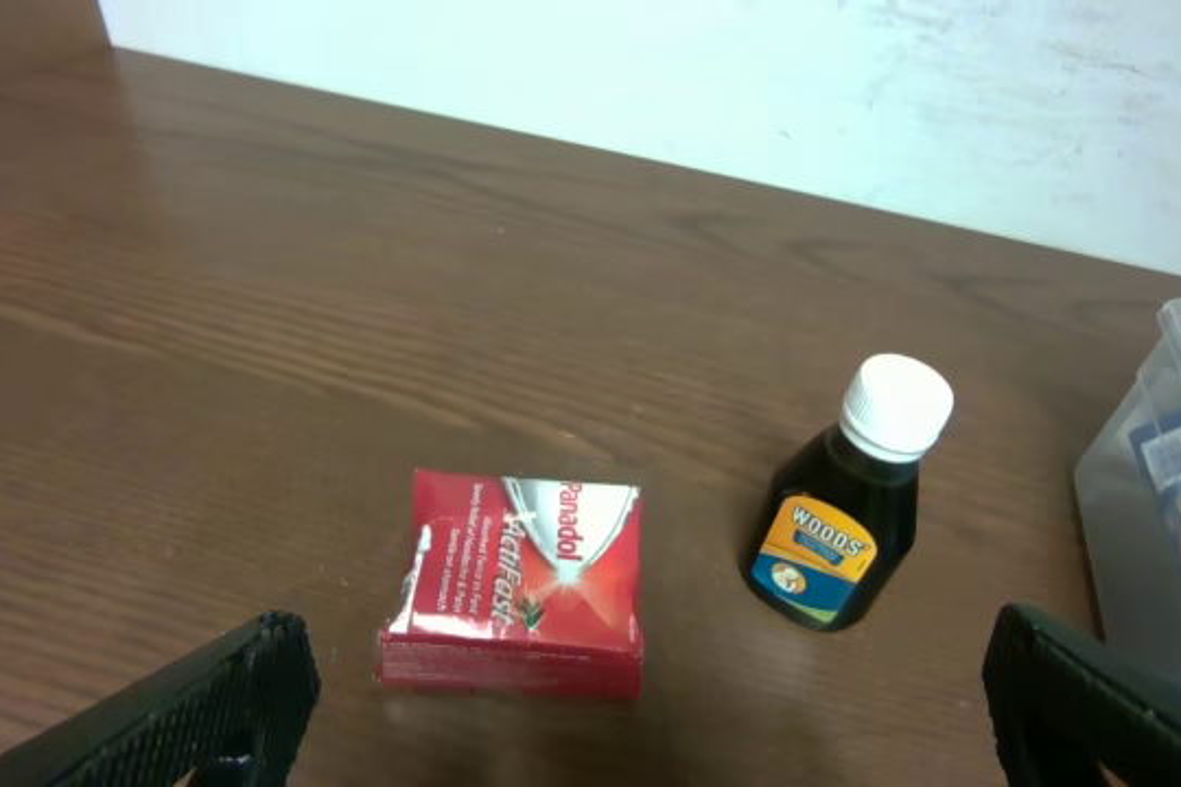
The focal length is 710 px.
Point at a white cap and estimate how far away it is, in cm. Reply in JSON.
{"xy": [897, 405], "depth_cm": 21.4}
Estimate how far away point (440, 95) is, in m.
0.589
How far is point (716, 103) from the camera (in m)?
0.557
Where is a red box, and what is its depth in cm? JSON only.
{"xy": [519, 600], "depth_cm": 23.3}
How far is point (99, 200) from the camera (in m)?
0.431
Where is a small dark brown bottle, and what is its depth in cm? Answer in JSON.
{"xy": [834, 543], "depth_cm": 24.6}
